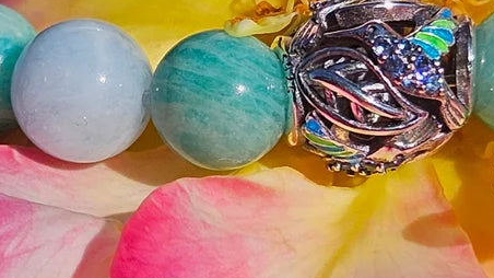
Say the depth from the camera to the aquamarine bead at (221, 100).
Depth: 84 millimetres.
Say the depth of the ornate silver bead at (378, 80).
Depth: 85 millimetres.
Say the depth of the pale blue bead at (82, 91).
Depth: 84 millimetres.
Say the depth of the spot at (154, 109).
Depth: 85 millimetres.
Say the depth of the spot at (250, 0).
Depth: 98 millimetres.
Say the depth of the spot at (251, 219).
Depth: 83 millimetres.
